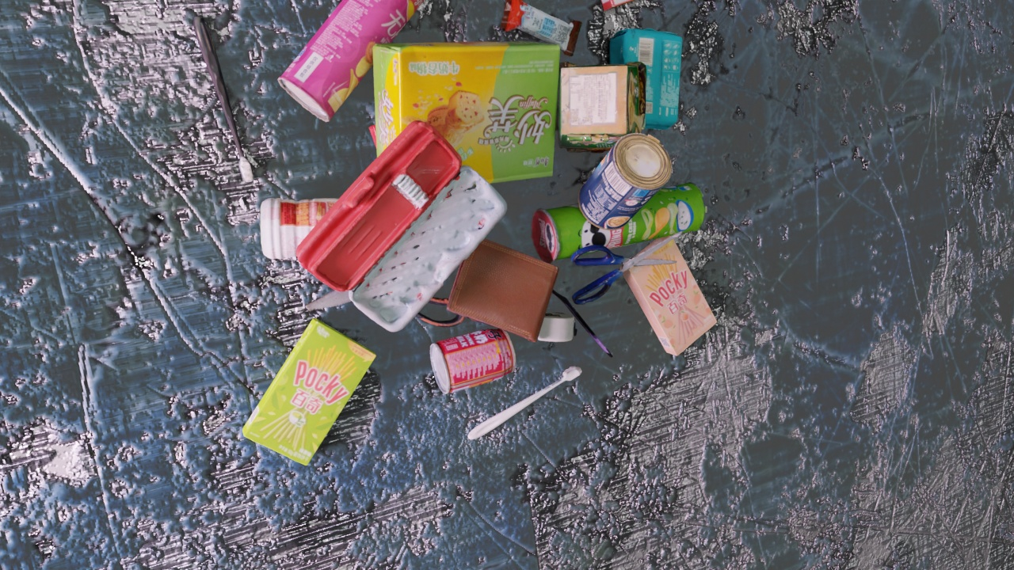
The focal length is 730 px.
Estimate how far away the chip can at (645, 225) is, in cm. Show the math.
Edges: (531, 239), (706, 206)
Real size parallel to the image plane ~ 23.6 cm
Size in pixels = sqrt((706 - 531)**2 + (239 - 206)**2) = 178 px
Distance from the camera = focal length * real size / size in pixels = 730 * 23.6 / 178 = 96.8 cm
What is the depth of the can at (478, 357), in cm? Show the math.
Edges: (432, 370), (513, 348)
Real size parallel to the image plane ~ 10.6 cm
Size in pixels = sqrt((513 - 432)**2 + (370 - 348)**2) = 84 px
Distance from the camera = focal length * real size / size in pixels = 730 * 10.6 / 84 = 92.1 cm
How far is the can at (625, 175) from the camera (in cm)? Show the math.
Edges: (660, 143), (585, 218)
Real size parallel to the image plane ~ 12.8 cm
Size in pixels = sqrt((660 - 585)**2 + (218 - 143)**2) = 106 px
Distance from the camera = focal length * real size / size in pixels = 730 * 12.8 / 106 = 88.2 cm
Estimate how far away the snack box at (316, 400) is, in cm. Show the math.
Edges: (344, 335), (272, 450)
Real size parallel to the image plane ~ 16.1 cm
Size in pixels = sqrt((344 - 272)**2 + (450 - 335)**2) = 136 px
Distance from the camera = focal length * real size / size in pixels = 730 * 16.1 / 136 = 86.4 cm
